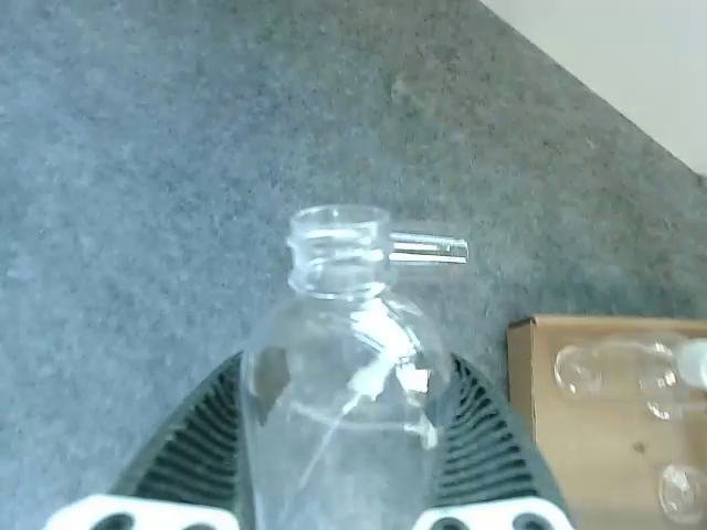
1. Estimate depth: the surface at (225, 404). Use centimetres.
10.4 centimetres or so.
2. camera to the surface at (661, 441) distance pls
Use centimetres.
It's roughly 34.3 centimetres from the lens.
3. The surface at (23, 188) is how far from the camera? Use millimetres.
The camera is 335 millimetres from the surface at (23, 188).
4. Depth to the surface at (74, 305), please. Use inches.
Looks like 12.6 inches.
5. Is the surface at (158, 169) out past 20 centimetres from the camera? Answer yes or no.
Yes
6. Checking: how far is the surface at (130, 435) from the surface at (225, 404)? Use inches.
They're about 9.6 inches apart.
